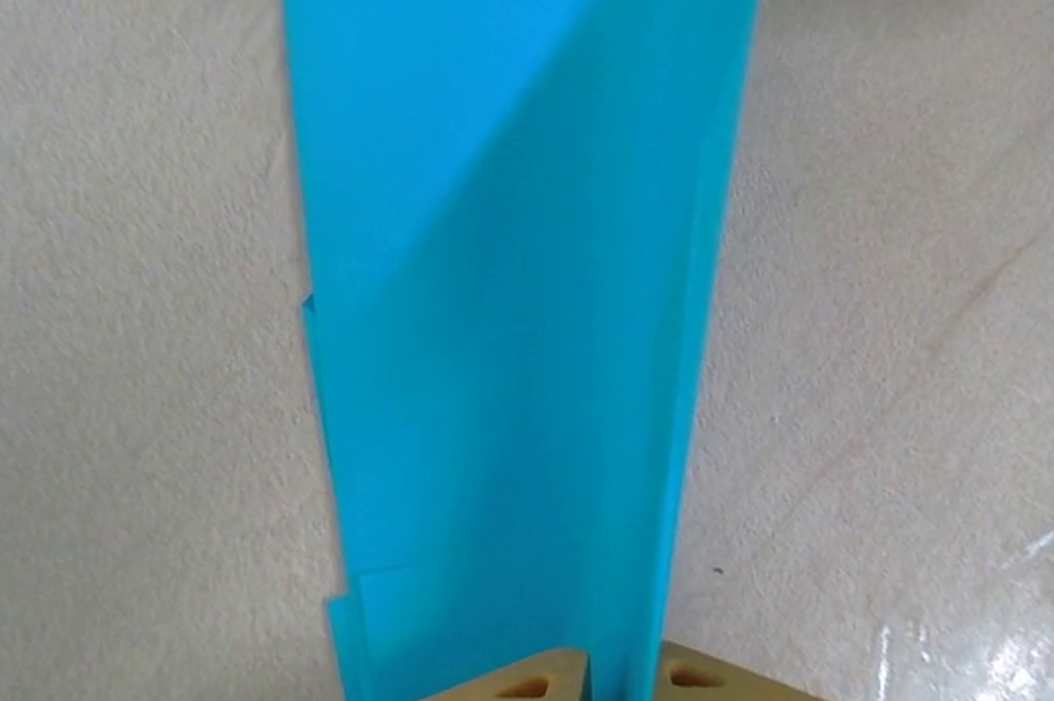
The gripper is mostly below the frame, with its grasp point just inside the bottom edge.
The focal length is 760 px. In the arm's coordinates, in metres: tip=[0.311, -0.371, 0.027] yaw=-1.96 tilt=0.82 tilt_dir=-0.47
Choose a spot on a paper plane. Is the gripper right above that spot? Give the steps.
Paper plane: pixel (509, 326)
Spot straight below the gripper: (604, 675)
Gap right in the image ≈ -0.014 m
Gap up in the image ≈ 0.050 m
Image right, in the arm's axes = (cos(yaw), sin(yaw)) = (cos(-1.96), sin(-1.96)) = (-0.379, -0.925)
Image up, in the arm's axes = (-sin(yaw), cos(yaw)) = (0.925, -0.379)
Move = gap right × image right + gap up × image up = -0.014 × (-0.379, -0.925) + 0.050 × (0.925, -0.379) = (0.052, -0.006) m
Target = tip + move = (0.311, -0.371) + (0.052, -0.006) = (0.363, -0.377) m
Distance to move = √(0.052² + (-0.006)²) = 0.052 m
Lined up (within 0.02 m)? 0.052 ≥ 0.02, so no
